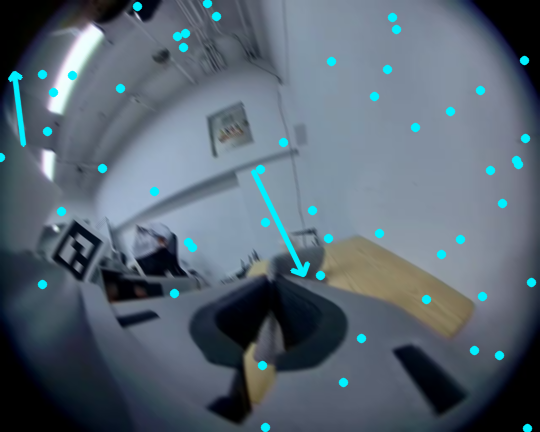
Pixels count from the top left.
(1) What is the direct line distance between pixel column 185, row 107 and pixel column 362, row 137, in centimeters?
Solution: 211.0 cm.
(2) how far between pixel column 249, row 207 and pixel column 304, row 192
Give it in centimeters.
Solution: 56.8 cm.
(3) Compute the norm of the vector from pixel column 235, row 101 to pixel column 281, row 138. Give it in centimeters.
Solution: 74.7 cm.
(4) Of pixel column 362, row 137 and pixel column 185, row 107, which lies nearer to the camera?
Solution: Pixel column 362, row 137.
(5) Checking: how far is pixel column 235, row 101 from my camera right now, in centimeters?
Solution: 115.5 cm.
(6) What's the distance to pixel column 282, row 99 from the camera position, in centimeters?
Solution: 103.3 cm.
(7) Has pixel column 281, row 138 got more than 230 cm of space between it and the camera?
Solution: No.
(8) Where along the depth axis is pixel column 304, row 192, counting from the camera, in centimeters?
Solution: 120.5 cm.
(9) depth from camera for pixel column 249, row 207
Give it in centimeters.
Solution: 129.1 cm.
